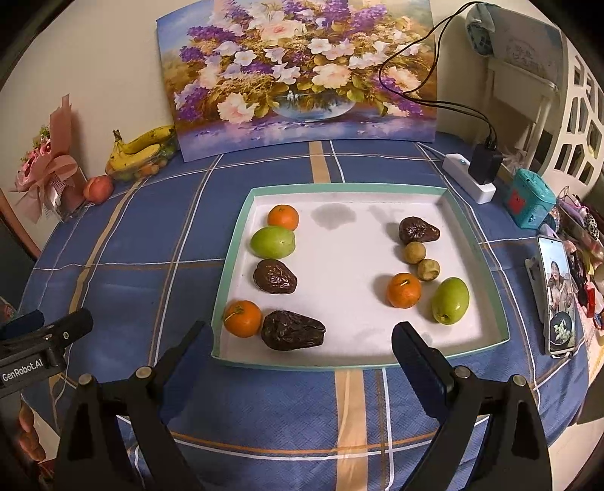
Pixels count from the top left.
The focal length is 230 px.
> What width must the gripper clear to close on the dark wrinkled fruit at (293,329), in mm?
34mm or so.
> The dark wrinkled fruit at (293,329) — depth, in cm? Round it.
Looks like 19cm.
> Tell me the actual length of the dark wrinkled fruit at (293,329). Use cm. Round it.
It's 5cm long.
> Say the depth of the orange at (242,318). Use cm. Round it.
About 20cm.
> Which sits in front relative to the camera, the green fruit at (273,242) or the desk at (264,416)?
Looks like the desk.
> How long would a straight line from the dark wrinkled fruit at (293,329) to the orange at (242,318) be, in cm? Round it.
Looks like 5cm.
